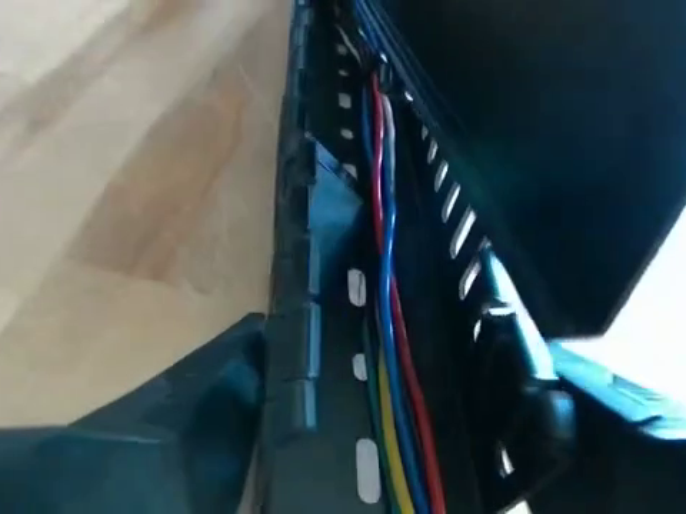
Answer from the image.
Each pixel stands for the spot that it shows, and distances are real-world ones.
1. Say how far point [233, 264] is from point [32, 26]. Roughly is fine.
13 cm
2. How far is point [205, 236] away from point [253, 82]? Roughly is fine.
8 cm
3. How distant is point [256, 42] from point [569, 489]? Roughly is fine.
20 cm
4. Camera-to-point [569, 489] range? Roughly is fine.
7 cm
5. Range to point [32, 26]? Roughly is fine.
16 cm
6. I want the depth gap: how far behind point [233, 264] is point [270, 42]? Roughly is fine.
8 cm
7. How far is point [253, 82] from me, looking through this camera? Roughly is fine.
18 cm
8. What is the distance between the camera and point [256, 42]? Roughly is fine.
20 cm
